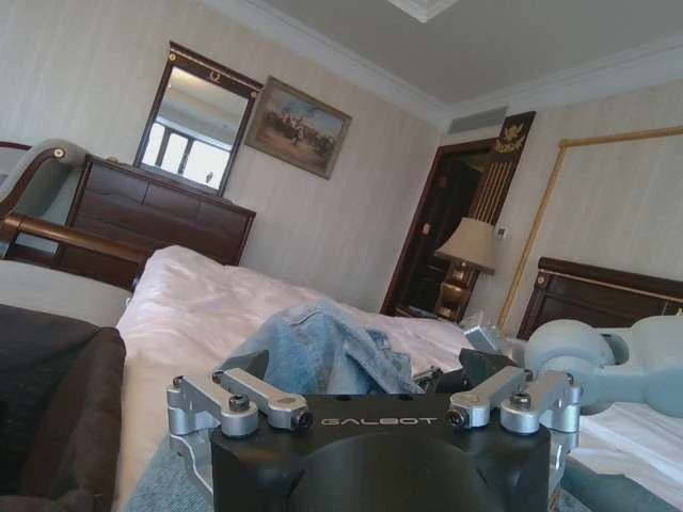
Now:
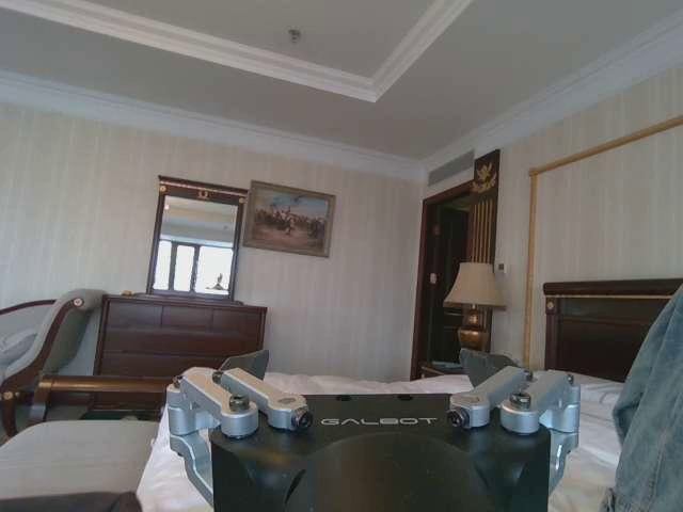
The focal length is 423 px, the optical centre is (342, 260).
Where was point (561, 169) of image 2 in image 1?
[595, 146]
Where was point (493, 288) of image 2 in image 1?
[488, 250]
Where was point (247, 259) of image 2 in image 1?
[245, 159]
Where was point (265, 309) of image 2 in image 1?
[253, 214]
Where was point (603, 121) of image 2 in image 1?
[657, 105]
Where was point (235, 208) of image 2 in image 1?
[244, 102]
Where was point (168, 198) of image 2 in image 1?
[175, 71]
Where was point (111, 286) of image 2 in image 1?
[96, 148]
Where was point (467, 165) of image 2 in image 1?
[496, 121]
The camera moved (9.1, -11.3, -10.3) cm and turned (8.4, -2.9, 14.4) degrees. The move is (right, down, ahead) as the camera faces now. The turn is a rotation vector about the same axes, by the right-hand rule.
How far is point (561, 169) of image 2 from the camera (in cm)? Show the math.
In image 1: (595, 146)
Lens distortion: small
With the camera's turn undone = (595, 146) rotated by (-8.4, 2.9, -14.4) degrees = (585, 147)
Parallax in x = 585 - 561 = 24 px
Pixels from centre = 585 - 342 = 243 px
Depth = (focal length * move right - pixels from centre * move ahead) / parallax = (423 * 9.1 - 243 * (-10.3)) / 24 = (3849.3 - (-2502.9)) / 24 = 6352.2 / 24 = 264.7 cm
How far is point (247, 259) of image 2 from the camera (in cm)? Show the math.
In image 1: (245, 159)
Lens distortion: small
With the camera's turn undone = (245, 159) rotated by (-8.4, 2.9, -14.4) degrees = (255, 246)
Parallax in y = 246 - 259 = -13 px
Pixels from centre = 246 - 260 = -14 px
Depth = (focal length * move down - pixels from centre * move ahead) / parallax = (423 * (-11.3) - (-14) * (-10.3)) / (-13) = (-4779.9 - 144.2) / (-13) = -4924.1 / (-13) = 378.8 cm
